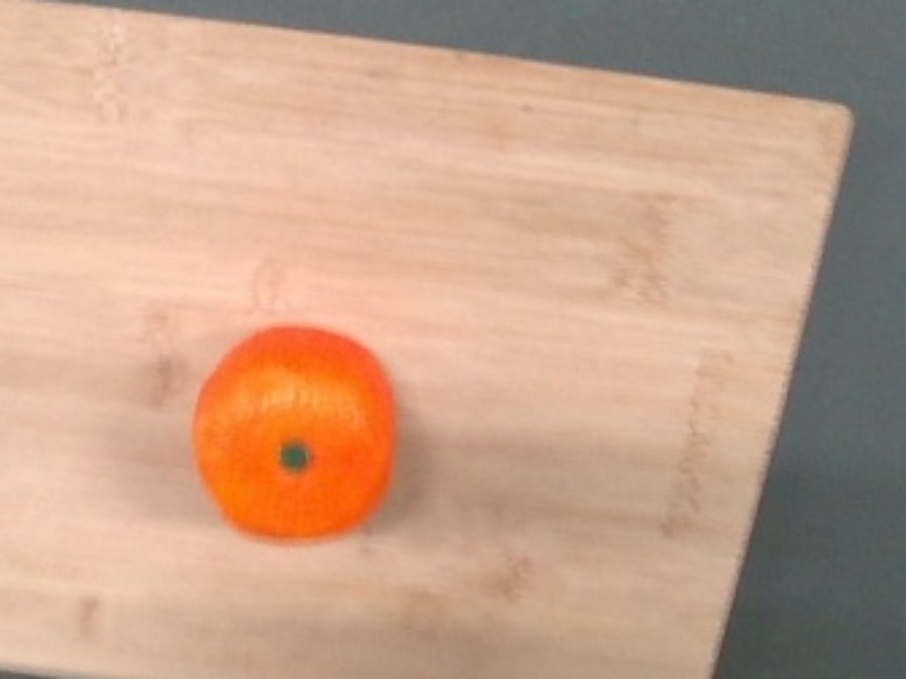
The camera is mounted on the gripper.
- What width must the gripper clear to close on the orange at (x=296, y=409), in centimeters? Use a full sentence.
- Side to side, the width of the orange at (x=296, y=409) is about 6.1 centimeters.
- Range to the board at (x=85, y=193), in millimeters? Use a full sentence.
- Seen from the camera, the board at (x=85, y=193) lies at a depth of 350 millimeters.
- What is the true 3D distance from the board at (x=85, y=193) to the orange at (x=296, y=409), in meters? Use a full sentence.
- Going straight from the board at (x=85, y=193) to the orange at (x=296, y=409) covers 0.108 meters.
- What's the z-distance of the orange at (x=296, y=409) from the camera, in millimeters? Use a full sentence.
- Seen from the camera, the orange at (x=296, y=409) lies at a depth of 310 millimeters.
